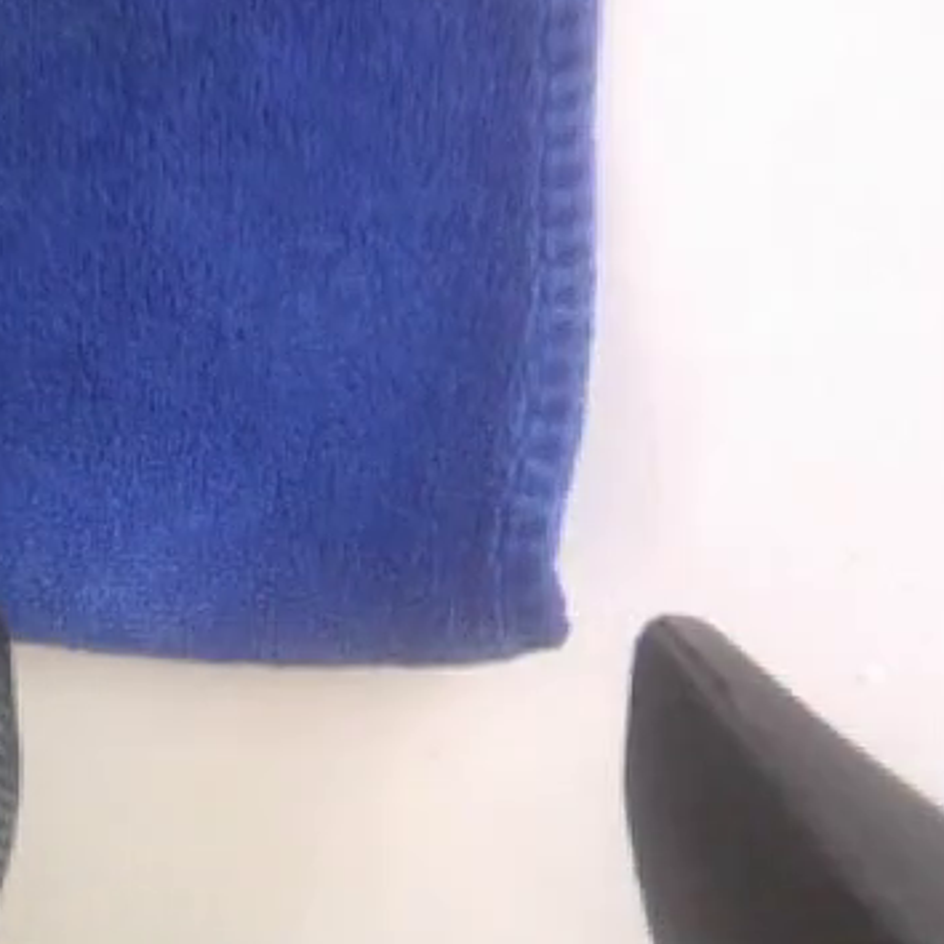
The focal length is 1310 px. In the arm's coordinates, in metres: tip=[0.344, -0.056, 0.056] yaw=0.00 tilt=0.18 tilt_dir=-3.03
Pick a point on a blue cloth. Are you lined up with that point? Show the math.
Blue cloth: at (30, 193)
Spot straight below the gripper: (389, 525)
Gap right in the picture: about -0.042 m
Gap up in the picture: about 0.038 m
Picture right, in the arm's axes = (cos(yaw), sin(yaw)) = (cos(0.00), sin(0.00)) = (1.000, 0.000)
Picture up, in the arm's axes = (-sin(yaw), cos(yaw)) = (0.000, 1.000)
Move = gap right * picture right + gap up * picture up = -0.042 * (1.000, 0.000) + 0.038 * (0.000, 1.000) = (-0.042, 0.038) m
New position = tip + move = (0.344, -0.056) + (-0.042, 0.038) = (0.302, -0.018) m
Length of the move = sqrt((-0.042)^2 + 0.038^2) = 0.057 m
Lined up (within 0.02 m)? 0.057 >= 0.02, so no
